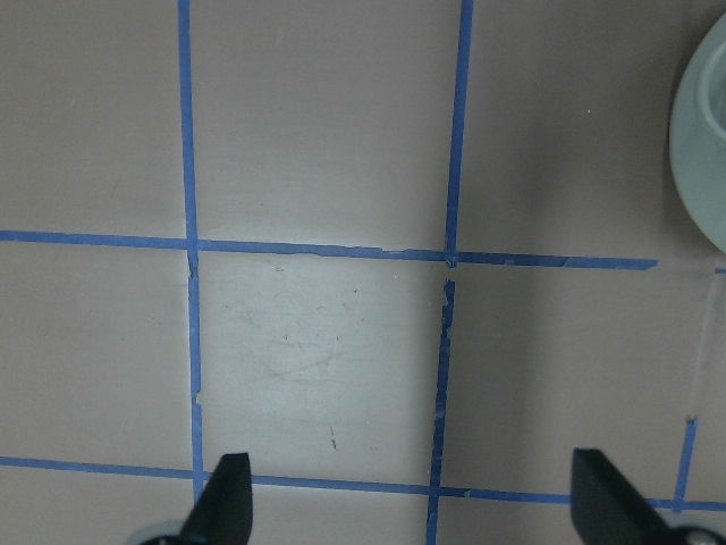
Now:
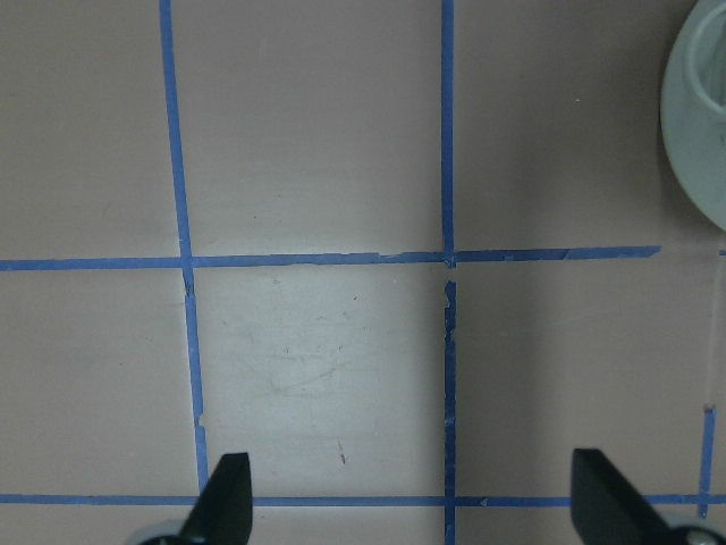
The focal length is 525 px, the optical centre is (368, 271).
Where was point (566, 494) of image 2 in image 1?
[551, 491]
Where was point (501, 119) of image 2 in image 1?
[512, 125]
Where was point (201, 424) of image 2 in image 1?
[198, 402]
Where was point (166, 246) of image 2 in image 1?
[172, 228]
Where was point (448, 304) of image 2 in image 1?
[446, 303]
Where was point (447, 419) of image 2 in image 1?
[437, 413]
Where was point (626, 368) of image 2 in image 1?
[614, 375]
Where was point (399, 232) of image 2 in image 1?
[404, 229]
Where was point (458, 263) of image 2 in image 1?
[459, 264]
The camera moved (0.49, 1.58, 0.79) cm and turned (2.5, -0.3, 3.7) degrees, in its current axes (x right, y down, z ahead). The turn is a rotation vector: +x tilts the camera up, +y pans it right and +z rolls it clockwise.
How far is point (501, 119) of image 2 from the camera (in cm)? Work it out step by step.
Same point in image 1: (512, 125)
Lens distortion: small
With the camera's turn undone = (512, 125) rotated by (-2.5, 0.3, -3.7) degrees = (504, 140)
Disparity in y = 140 - 119 = 21 px
Pixels from centre = 140 - 271 = -131 px
Depth = (focal length · move down - pixels from centre · move ahead) / disparity = (525 · 1.58 - (-131) · 0.79) / 21 = (829.5 - (-103.49)) / 21 = 932.99 / 21 = 44.4 cm
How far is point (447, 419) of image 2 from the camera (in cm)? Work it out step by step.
Same point in image 1: (437, 413)
Lens distortion: small
With the camera's turn undone = (437, 413) rotated by (-2.5, 0.3, -3.7) degrees = (451, 433)
Disparity in y = 433 - 419 = 14 px
Pixels from centre = 433 - 271 = 162 px
Depth = (focal length · move down - pixels from centre · move ahead) / disparity = (525 · 1.58 - 162 · 0.79) / 14 = (829.5 - 127.98) / 14 = 701.52 / 14 = 50.1 cm
